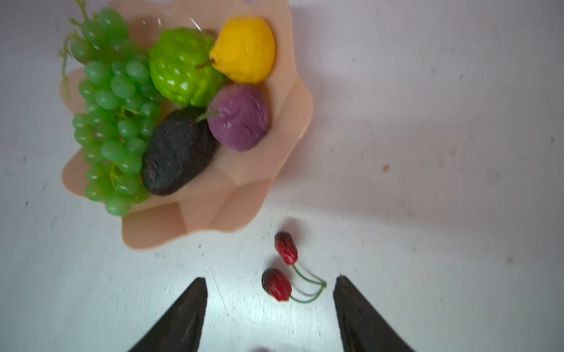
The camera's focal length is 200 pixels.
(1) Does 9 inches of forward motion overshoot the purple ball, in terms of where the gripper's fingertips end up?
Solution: Yep.
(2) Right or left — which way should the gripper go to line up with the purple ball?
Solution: Left.
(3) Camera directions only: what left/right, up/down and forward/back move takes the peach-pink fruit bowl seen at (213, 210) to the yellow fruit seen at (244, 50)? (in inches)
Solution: Right by 1.3 inches; up by 5.0 inches; back by 0.9 inches.
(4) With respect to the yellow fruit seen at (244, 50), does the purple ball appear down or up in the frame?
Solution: Down.
